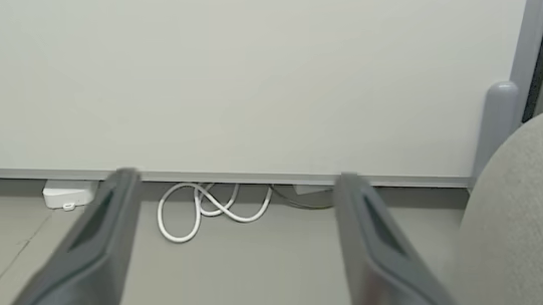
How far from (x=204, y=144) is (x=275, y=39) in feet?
0.700

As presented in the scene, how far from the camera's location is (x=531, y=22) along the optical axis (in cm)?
63.8

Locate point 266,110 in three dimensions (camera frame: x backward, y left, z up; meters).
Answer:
(-0.744, 0.011, 0.063)

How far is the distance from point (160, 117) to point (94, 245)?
70.6cm

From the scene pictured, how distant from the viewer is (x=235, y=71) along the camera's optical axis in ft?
2.338

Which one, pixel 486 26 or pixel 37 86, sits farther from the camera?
pixel 37 86

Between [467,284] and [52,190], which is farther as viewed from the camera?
[52,190]

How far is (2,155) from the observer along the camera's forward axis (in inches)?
33.22

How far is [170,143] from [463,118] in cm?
44.9

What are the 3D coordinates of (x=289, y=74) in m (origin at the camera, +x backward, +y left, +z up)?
(-0.707, -0.023, 0.111)

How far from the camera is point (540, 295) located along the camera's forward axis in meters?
0.312

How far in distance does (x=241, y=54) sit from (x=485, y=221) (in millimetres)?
405

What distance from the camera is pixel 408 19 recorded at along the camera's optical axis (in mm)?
649

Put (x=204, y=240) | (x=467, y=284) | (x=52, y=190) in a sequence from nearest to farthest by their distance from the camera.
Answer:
(x=467, y=284) → (x=204, y=240) → (x=52, y=190)

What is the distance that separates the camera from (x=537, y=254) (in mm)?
332

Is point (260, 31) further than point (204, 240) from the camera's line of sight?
No

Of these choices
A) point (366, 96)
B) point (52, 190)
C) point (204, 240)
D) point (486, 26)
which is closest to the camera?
point (486, 26)

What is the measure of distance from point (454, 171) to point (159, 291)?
1.587 feet

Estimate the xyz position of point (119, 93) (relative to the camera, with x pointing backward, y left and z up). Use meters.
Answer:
(-0.752, 0.239, 0.092)

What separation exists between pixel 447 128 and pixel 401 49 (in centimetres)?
14.4

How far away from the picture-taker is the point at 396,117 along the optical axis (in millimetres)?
729

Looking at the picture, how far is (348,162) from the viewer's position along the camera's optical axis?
0.778m

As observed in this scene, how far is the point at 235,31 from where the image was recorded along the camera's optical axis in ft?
2.231
